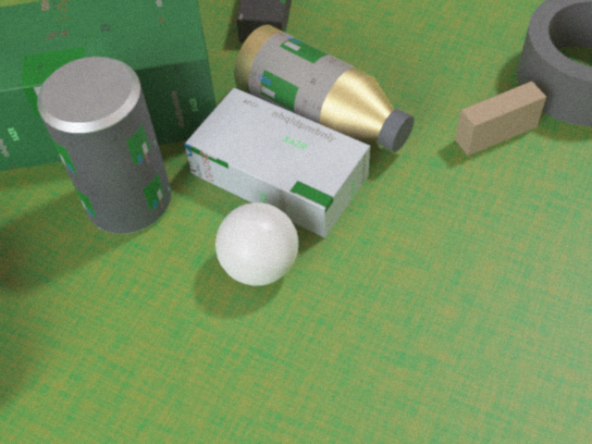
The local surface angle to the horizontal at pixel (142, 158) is 90 deg.
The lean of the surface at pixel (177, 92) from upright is 0 deg.
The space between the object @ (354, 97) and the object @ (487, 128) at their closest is 0.035 metres.
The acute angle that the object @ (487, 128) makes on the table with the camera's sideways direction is 25 deg.
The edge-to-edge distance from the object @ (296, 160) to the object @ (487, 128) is 0.078 metres.
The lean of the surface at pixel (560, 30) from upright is 0 deg.
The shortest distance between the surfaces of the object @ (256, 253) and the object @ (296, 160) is 0.015 metres.
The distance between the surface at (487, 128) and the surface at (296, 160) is 0.148 metres.
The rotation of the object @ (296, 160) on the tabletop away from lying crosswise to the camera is 32 deg.
